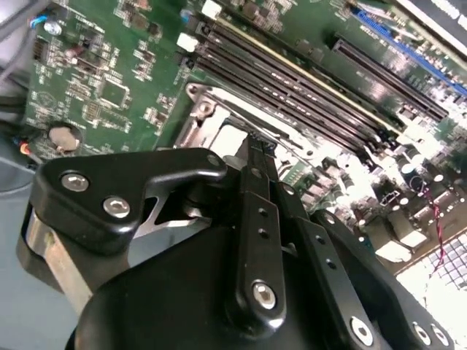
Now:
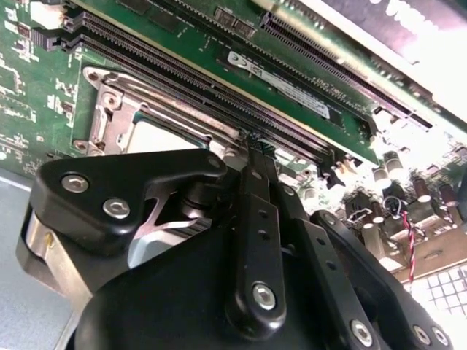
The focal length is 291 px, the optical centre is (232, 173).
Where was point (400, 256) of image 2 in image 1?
[423, 231]
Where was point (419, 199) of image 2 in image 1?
[435, 179]
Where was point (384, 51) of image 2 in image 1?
[455, 41]
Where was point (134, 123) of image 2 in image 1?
[220, 128]
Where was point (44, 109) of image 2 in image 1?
[140, 120]
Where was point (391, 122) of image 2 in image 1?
[411, 120]
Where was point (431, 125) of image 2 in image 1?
[442, 117]
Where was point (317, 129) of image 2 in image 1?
[376, 115]
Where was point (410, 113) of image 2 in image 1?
[427, 108]
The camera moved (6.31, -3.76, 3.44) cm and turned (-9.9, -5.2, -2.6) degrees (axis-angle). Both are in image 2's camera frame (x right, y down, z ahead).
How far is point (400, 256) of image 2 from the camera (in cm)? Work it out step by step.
In image 1: (423, 231)
Lens distortion: small
Corrected for the turn = (423, 231) rotated by (9.9, 5.2, 2.6) degrees = (456, 192)
Parallax in y = 192 - 256 = -64 px
Pixels from centre = 192 - 173 = 19 px
Depth = (focal length * move down - pixels from centre * move ahead) / parallax = (291 * (-3.76) - 19 * 3.44) / (-64) = (-1094.16 - 65.36) / (-64) = -1159.52 / (-64) = 18.1 cm
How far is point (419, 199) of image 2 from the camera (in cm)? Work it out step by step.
In image 1: (435, 179)
Lens distortion: small
Corrected for the turn = (435, 179) rotated by (9.9, 5.2, 2.6) degrees = (480, 138)
Parallax in x = 480 - 419 = 61 px
Pixels from centre = 480 - 232 = 248 px
Depth = (focal length * move right - pixels from centre * move ahead) / parallax = (291 * 6.31 - 248 * 3.44) / 61 = (1836.21 - 853.12) / 61 = 983.09 / 61 = 16.1 cm
